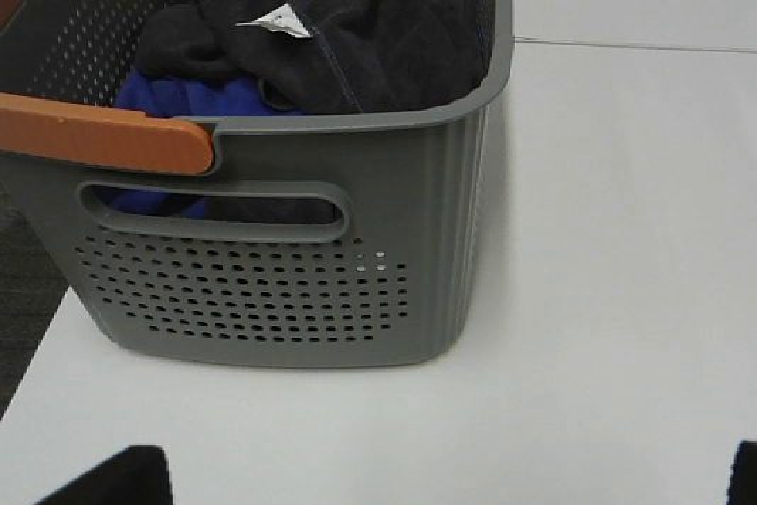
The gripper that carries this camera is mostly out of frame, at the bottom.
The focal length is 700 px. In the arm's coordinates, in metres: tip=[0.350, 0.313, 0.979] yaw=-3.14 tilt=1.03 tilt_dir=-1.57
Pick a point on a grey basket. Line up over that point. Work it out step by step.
Grey basket: pixel (285, 291)
Where the gripper would land: below the picture
Gap right in the picture ≈ -0.081 m
Gap up in the picture ≈ 0.182 m
Picture right, in the arm's axes = (cos(yaw), sin(yaw)) = (cos(-3.14), sin(-3.14)) = (-1.000, -0.002)
Picture up, in the arm's axes = (-sin(yaw), cos(yaw)) = (0.002, -1.000)
Move = gap right · picture right + gap up · picture up = -0.081 · (-1.000, -0.002) + 0.182 · (0.002, -1.000) = (0.081, -0.182) m
New position = tip + move = (0.350, 0.313) + (0.081, -0.182) = (0.431, 0.131) m
Distance to move = √(0.081² + (-0.182)²) = 0.199 m
Lined up already (within 0.02 m)? 0.199 ≥ 0.02, so no
